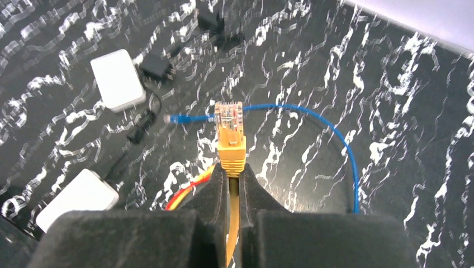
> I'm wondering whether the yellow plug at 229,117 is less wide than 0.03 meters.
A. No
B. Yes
B
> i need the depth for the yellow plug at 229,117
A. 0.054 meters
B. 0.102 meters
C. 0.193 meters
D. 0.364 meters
B
